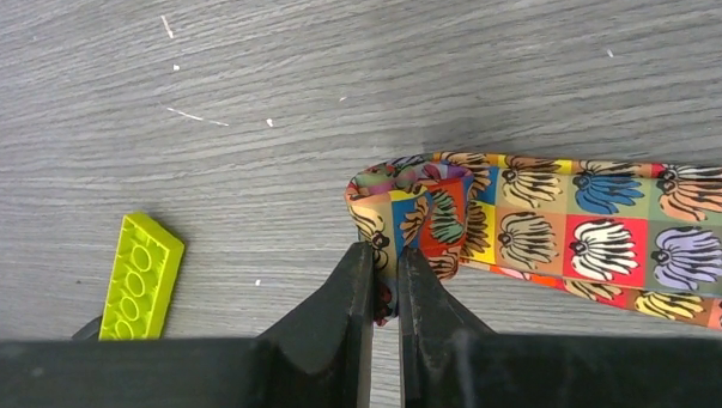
Looking at this photo, is pixel (32, 209) farther from the camera than pixel (225, 284)?
Options: Yes | No
Yes
Camera distance of pixel (696, 254)?
Options: 34.1 cm | 21.5 cm | 13.6 cm | 8.6 cm
13.6 cm
Say the depth of pixel (144, 13).
Options: 23.6 cm | 5.0 cm | 10.8 cm
23.6 cm
